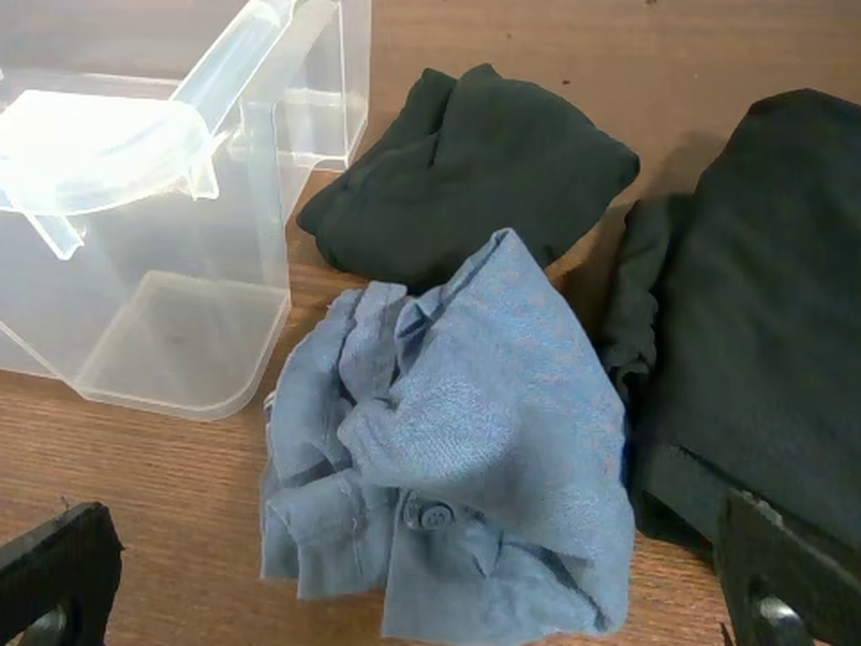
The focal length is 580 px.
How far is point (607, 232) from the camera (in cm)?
30.7
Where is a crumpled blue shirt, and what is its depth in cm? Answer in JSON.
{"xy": [443, 431], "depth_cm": 16.2}
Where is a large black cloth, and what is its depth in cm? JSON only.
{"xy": [811, 305], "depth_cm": 22.0}
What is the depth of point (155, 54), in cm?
40.1
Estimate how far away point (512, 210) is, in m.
0.250
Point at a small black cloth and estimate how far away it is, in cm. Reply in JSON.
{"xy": [470, 164], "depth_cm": 26.7}
